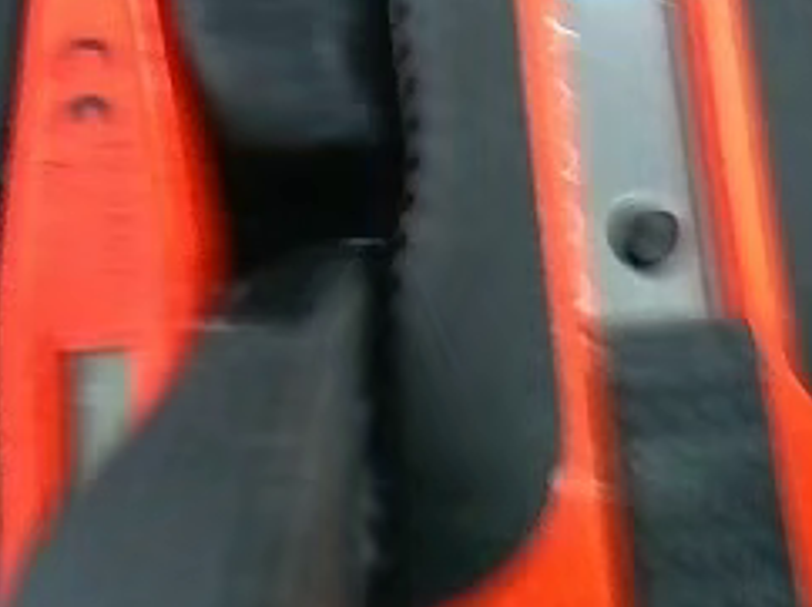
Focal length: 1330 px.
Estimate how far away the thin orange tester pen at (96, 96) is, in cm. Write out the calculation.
Real size ≈ 1.4 cm
Opposite edges: (19, 92), (200, 102)
Apparent size = √((200 - 19)² + (102 - 92)²) = 181 px
Distance = focal length × real size / apparent size = 1330 × 1.4 / 181 = 10.3 cm
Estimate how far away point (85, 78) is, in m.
0.10
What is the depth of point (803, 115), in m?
0.10
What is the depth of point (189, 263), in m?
0.10
